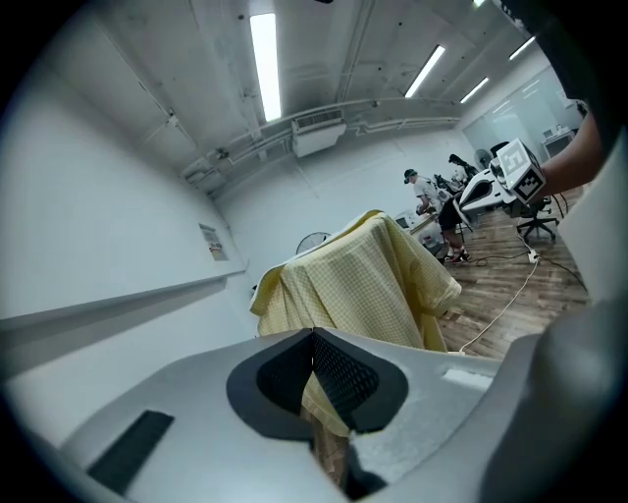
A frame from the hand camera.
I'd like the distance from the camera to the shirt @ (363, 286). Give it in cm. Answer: 24.1 centimeters.
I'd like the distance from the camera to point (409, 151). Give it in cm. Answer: 325.2 centimeters.
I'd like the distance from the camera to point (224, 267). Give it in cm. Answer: 185.6 centimeters.
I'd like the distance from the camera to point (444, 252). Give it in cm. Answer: 223.9 centimeters.
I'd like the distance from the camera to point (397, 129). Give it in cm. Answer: 327.8 centimeters.
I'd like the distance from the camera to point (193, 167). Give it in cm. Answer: 166.2 centimeters.
